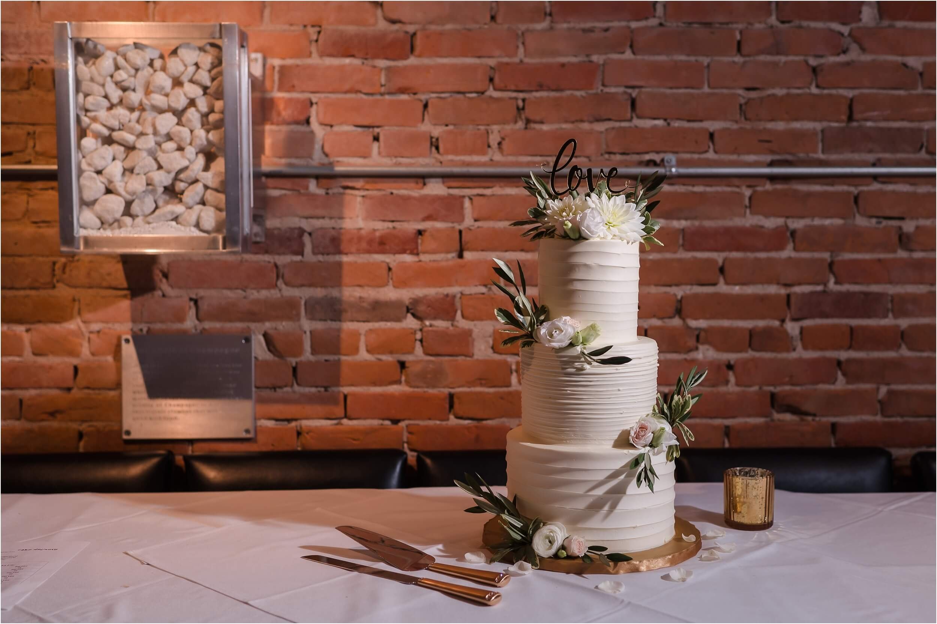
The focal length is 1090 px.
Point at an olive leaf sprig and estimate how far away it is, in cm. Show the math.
Pixel: (519, 527)
Endpoints: (455, 484), (611, 566)
Size in pixels = √((611 - 455)² + (566 - 484)²) = 176 px
Actual size ≈ 25.3 cm
Depth = focal length × actual size / size in pixels = 1090 × 25.3 / 176 = 156.7 cm
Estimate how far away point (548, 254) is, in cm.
160.4
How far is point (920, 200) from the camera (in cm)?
236.2
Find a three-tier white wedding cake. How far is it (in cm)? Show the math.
Pixel: (591, 406)
Endpoints: (583, 241), (597, 544)
Size in pixels = √((597 - 583)² + (544 - 241)²) = 303 px
Actual size ≈ 44.0 cm
Depth = focal length × actual size / size in pixels = 1090 × 44.0 / 303 = 158.3 cm
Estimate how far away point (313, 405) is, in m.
2.359
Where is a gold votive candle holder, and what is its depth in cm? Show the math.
Pixel: (749, 499)
Endpoints: (745, 468), (752, 530)
Size in pixels = √((752 - 745)² + (530 - 468)²) = 62 px
Actual size ≈ 9.9 cm
Depth = focal length × actual size / size in pixels = 1090 × 9.9 / 62 = 174.0 cm
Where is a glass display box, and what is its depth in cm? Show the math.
Pixel: (154, 138)
Endpoints: (139, 23), (168, 252)
Size in pixels = √((168 - 139)² + (252 - 23)²) = 231 px
Actual size ≈ 42.2 cm
Depth = focal length × actual size / size in pixels = 1090 × 42.2 / 231 = 199.1 cm
